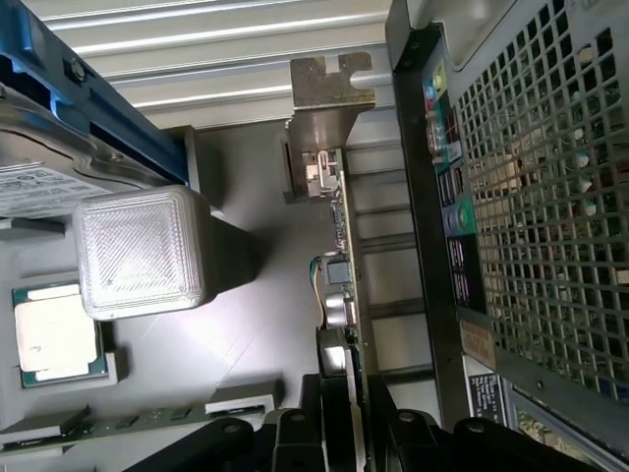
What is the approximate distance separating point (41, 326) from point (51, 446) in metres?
0.063

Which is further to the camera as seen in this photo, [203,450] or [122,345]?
[122,345]

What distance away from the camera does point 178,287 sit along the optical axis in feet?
0.289

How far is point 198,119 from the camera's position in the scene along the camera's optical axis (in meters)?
0.240

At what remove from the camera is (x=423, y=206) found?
0.219m

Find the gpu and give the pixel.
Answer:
[346,247]

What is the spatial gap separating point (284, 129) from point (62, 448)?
212mm

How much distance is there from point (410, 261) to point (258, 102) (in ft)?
0.442

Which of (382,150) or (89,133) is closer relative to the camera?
(89,133)

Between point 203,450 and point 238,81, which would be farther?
point 238,81

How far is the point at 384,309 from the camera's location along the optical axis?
232 millimetres

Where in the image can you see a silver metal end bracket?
[329,83]

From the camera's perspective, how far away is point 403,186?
0.772 ft

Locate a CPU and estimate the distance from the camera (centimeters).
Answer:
(54, 335), 21.4 centimeters

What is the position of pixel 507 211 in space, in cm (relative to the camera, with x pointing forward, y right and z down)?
(14.8, 7.5, -1.1)

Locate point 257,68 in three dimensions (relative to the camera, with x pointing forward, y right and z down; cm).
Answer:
(24.1, -3.5, -10.8)

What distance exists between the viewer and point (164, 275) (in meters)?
0.088

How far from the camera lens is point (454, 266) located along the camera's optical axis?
0.685 ft

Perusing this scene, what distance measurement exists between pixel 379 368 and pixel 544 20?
185 millimetres

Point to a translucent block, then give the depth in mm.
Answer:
(142, 251), 89 mm

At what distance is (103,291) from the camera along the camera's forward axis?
0.089 metres
